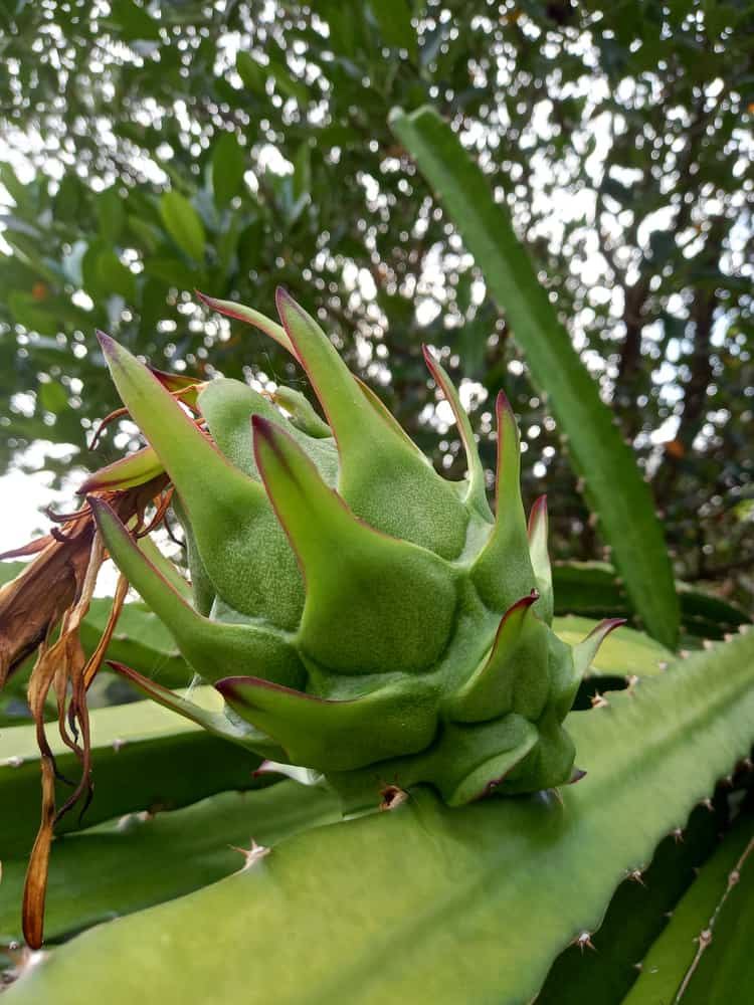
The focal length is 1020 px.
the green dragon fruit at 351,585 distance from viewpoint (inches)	8.2
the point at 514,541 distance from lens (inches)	8.8
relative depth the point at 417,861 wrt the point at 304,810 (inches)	-2.5
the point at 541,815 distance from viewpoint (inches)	8.9
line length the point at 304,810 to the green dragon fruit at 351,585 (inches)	3.7
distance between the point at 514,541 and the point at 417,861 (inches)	2.8
